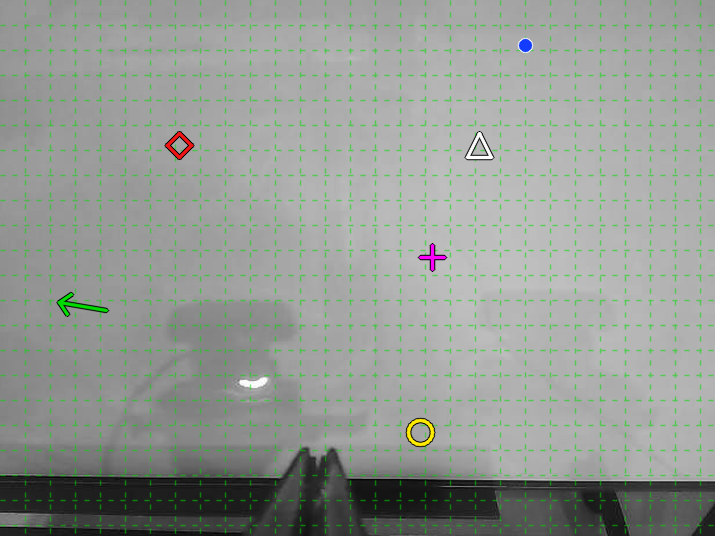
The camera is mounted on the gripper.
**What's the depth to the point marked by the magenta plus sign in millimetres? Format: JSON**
{"result_mm": 341}

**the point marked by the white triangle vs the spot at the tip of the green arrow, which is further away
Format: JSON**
{"result": "spot at the tip of the green arrow"}

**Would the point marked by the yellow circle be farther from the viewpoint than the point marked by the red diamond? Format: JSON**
{"result": true}

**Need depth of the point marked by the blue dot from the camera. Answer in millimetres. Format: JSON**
{"result_mm": 260}

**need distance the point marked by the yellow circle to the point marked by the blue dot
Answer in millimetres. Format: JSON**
{"result_mm": 313}

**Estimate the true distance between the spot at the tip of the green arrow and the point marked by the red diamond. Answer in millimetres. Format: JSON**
{"result_mm": 162}

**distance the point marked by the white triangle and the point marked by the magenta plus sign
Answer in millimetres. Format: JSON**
{"result_mm": 81}

